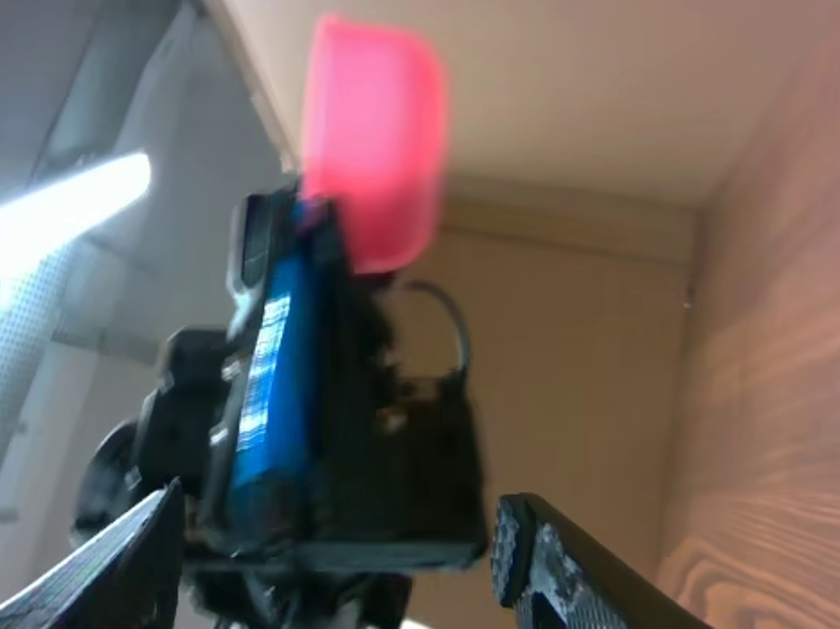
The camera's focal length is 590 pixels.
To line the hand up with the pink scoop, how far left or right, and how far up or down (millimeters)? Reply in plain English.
Approximately 7 millimetres to the right and 60 millimetres up.
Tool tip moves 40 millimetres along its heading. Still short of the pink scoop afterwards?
yes
